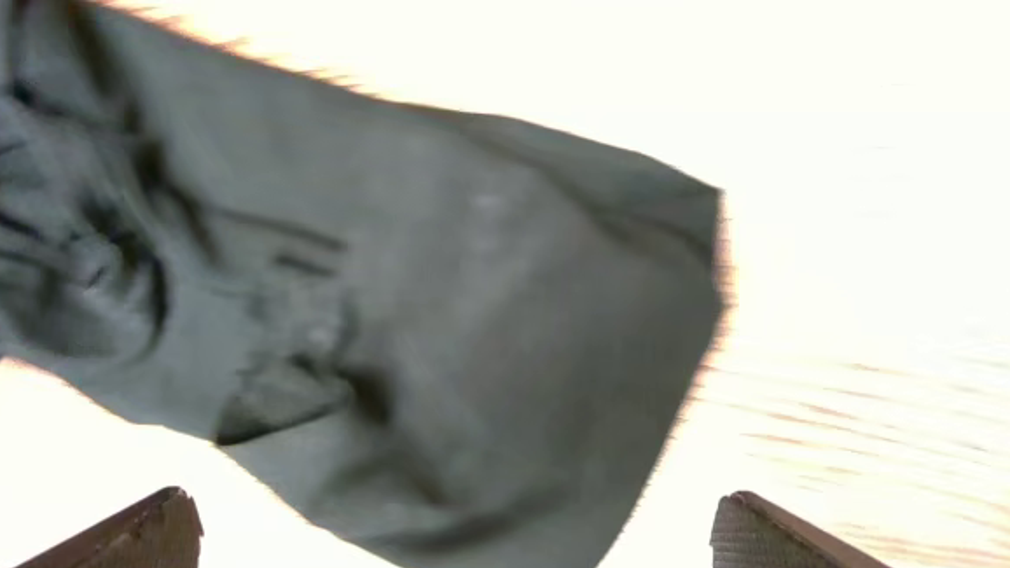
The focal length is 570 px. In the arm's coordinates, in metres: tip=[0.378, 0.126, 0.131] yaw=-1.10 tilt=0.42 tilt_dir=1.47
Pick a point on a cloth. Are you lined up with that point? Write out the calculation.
Cloth: pixel (380, 289)
Spot straight below the gripper: (581, 332)
Offset right in the picture ≈ -0.088 m
Offset up in the picture ≈ 0.011 m
Picture right, in the arm's axes = (cos(yaw), sin(yaw)) = (cos(-1.10), sin(-1.10)) = (0.454, -0.891)
Picture up, in the arm's axes = (-sin(yaw), cos(yaw)) = (0.891, 0.454)
Move = offset right × picture right + offset up × picture up = -0.088 × (0.454, -0.891) + 0.011 × (0.891, 0.454) = (-0.030, 0.083) m
New position = tip + move = (0.378, 0.126) + (-0.030, 0.083) = (0.348, 0.209) m
Distance to move = √((-0.030)² + 0.083²) = 0.088 m
Lined up (within 0.02 m)? 0.088 ≥ 0.02, so no
